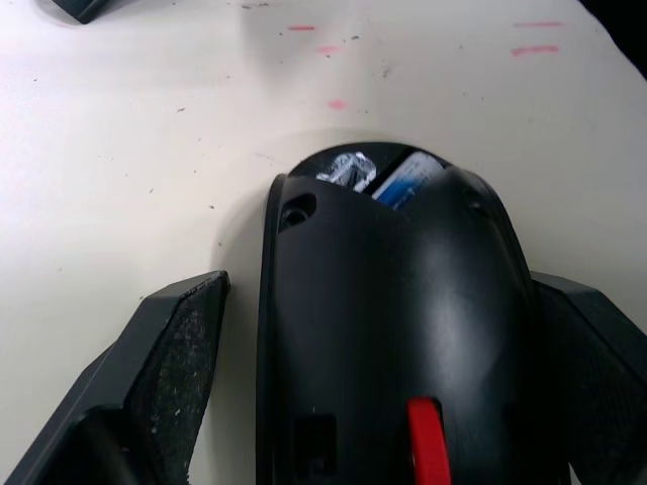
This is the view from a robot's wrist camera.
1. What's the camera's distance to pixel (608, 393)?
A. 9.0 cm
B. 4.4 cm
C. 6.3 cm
C
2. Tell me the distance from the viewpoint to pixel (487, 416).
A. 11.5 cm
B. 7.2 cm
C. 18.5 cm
B
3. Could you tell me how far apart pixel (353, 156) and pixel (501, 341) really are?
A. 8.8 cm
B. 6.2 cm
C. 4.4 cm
B
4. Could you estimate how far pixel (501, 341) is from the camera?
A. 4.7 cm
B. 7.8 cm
B
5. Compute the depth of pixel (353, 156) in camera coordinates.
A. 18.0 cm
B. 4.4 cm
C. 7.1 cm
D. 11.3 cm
D
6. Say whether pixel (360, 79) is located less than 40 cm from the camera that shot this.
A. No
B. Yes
B
